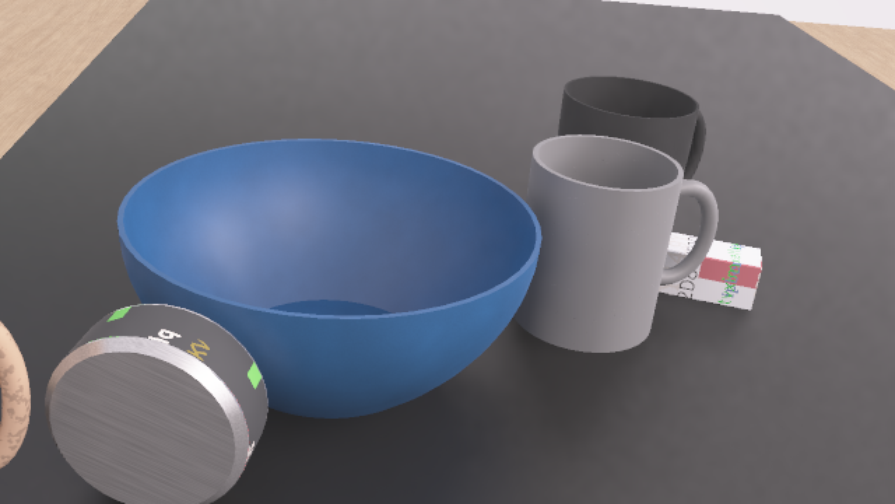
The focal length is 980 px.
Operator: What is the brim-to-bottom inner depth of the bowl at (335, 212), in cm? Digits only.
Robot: 8
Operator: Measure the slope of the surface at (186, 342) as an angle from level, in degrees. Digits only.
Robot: 22
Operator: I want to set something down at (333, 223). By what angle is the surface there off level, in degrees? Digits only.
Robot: 58
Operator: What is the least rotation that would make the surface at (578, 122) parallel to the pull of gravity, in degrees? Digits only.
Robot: 0
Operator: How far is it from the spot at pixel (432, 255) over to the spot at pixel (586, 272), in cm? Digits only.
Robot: 9
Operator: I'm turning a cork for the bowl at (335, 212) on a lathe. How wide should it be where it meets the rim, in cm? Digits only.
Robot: 20
